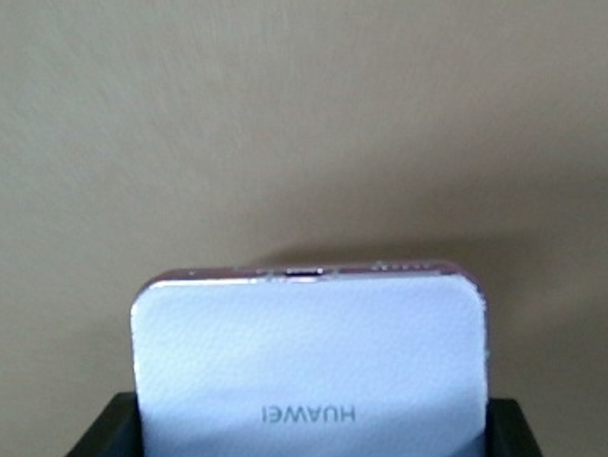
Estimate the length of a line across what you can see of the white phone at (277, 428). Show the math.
Real span ≈ 7.3 cm
Endpoints: (143, 433), (484, 422)
Span in pixels = √((484 - 143)² + (433 - 422)²) = 341 px
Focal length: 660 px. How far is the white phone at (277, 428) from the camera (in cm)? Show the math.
Depth = focal length · real span / span in pixels = 660 · 7.3 / 341 = 14.1 cm
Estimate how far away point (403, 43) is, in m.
0.189
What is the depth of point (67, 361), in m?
0.196
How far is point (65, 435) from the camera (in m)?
0.197
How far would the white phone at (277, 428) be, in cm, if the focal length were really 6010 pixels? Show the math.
Depth = focal length · real span / span in pixels = 6010 · 7.3 / 341 = 128.7 cm
